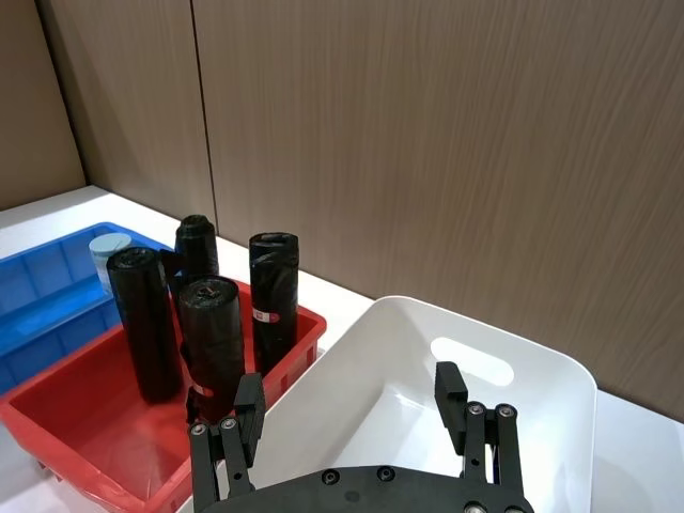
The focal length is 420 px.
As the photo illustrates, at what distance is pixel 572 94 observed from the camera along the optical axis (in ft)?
1.226

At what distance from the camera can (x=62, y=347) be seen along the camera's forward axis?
434 millimetres

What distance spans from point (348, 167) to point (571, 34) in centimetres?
27.1

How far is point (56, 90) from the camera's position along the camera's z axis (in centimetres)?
79.6

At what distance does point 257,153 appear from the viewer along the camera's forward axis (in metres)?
0.616

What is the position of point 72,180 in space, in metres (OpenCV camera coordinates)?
(-0.559, -0.161, 0.872)

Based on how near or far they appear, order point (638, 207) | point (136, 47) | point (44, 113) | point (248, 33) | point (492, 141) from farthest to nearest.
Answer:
point (44, 113), point (136, 47), point (248, 33), point (492, 141), point (638, 207)

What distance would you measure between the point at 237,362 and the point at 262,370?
94 mm

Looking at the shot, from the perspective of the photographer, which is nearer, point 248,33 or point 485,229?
point 485,229

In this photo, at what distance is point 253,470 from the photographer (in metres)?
0.286

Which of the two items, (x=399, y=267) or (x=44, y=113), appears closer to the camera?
(x=399, y=267)

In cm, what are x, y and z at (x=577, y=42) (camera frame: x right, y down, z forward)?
(20.3, -18.4, 35.6)

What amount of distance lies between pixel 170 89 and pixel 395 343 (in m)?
0.531

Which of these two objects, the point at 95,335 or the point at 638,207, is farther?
the point at 95,335

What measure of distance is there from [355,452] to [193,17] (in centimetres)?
58.7

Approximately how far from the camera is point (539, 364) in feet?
1.193

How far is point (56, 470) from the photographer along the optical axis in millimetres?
294

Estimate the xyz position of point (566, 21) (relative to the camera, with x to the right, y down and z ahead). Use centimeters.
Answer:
(19.3, -20.1, 35.5)

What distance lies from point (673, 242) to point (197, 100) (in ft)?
2.044

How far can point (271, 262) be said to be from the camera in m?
0.384

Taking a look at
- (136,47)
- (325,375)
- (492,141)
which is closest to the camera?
(325,375)

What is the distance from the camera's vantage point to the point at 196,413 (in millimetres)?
381

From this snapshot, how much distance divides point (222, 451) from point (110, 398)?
35.1cm
